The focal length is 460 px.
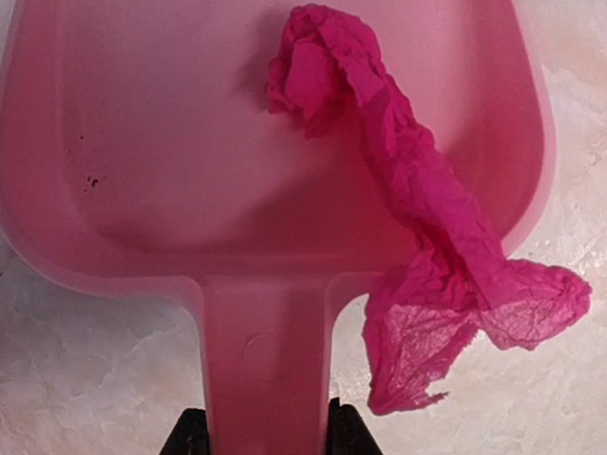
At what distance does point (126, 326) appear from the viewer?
19.3cm

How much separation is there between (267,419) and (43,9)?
12.8 cm

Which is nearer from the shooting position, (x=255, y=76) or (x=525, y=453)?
(x=255, y=76)

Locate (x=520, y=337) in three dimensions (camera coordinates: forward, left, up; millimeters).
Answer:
(81, -42, -22)

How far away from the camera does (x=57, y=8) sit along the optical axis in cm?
11.6

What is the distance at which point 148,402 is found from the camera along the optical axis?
19.6cm

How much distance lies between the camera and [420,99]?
0.396 ft

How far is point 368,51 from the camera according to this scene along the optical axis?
10.5 cm

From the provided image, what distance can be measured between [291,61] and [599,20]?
5.61 inches

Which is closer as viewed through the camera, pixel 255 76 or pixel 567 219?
pixel 255 76

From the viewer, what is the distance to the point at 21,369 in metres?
0.206

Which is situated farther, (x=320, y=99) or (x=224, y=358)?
(x=320, y=99)

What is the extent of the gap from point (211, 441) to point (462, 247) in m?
0.058

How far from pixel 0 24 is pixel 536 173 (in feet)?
0.803

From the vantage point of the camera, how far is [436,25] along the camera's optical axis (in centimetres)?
12.1

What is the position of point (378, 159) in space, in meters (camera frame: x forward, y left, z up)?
(0.092, -0.015, 0.014)

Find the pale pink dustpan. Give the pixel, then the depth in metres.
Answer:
[235, 147], 0.118 metres

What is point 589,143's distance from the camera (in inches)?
6.25
